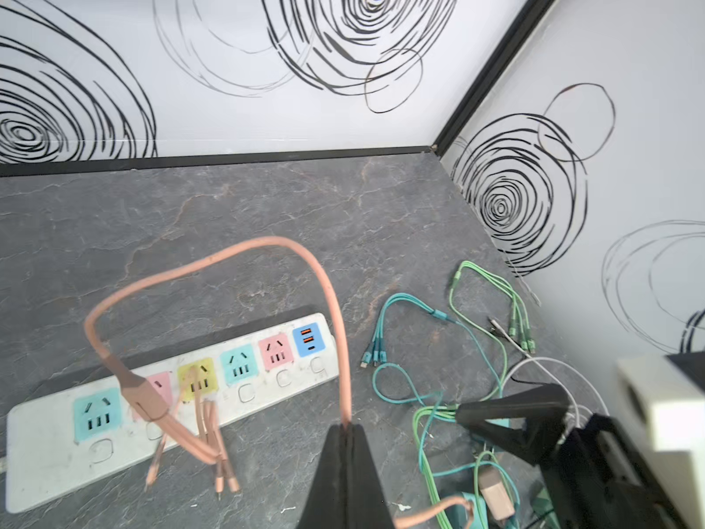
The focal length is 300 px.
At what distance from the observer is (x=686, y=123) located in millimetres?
422

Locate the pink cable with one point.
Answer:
[210,262]

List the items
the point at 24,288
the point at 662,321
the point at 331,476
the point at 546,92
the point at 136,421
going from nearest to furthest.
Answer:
1. the point at 331,476
2. the point at 136,421
3. the point at 24,288
4. the point at 662,321
5. the point at 546,92

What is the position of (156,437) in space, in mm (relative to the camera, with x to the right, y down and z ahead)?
(-184, 152, 271)

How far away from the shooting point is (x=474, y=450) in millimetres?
403

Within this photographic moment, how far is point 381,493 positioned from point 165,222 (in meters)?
0.44

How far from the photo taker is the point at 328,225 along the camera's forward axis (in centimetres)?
50.0

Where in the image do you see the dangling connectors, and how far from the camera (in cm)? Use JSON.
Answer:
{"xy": [220, 476], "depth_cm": 29.4}

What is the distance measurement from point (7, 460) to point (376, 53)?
637 millimetres

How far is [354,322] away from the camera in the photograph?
433 mm

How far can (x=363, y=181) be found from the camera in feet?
1.92

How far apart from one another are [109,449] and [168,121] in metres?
0.41

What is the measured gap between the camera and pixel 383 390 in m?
0.40

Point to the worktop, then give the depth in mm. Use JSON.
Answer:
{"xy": [63, 229], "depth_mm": 354}

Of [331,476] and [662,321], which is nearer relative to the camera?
[331,476]

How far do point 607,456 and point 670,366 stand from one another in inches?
3.52

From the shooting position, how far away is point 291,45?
43.4 centimetres

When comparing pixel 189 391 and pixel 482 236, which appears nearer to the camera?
pixel 189 391

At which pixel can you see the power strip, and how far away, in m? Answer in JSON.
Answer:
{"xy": [41, 453], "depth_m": 0.240}

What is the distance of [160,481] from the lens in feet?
0.91

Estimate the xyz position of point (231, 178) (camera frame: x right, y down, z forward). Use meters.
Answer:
(-0.198, -0.130, 0.477)
